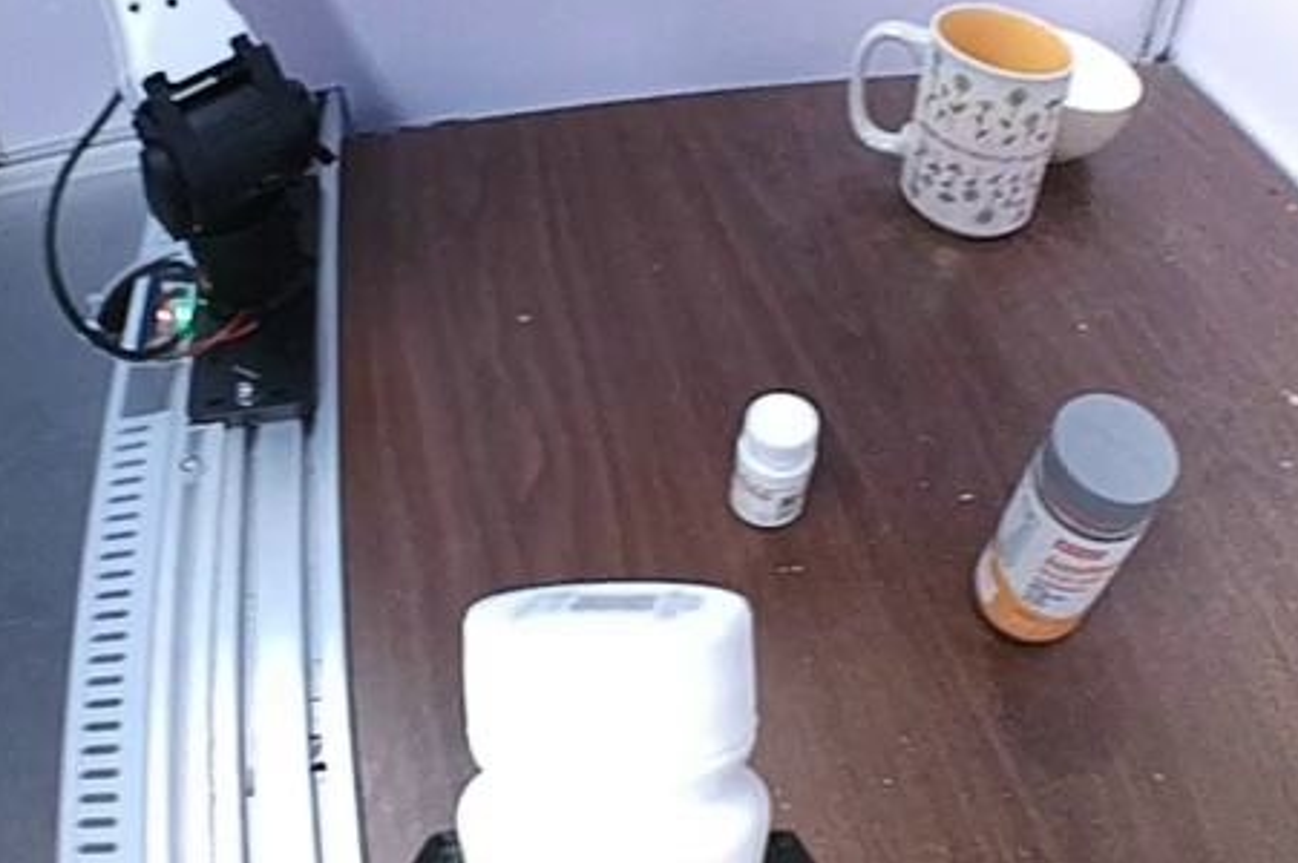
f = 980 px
Query: Does the small white bottle at column 778, row 432 measure less than 0.042 metres from side to side?
a) Yes b) No
Result: a)
Query: What distance separates the flowered mug from the camera?
a) 0.516 metres b) 0.924 metres c) 2.960 metres d) 1.653 metres
Result: a)
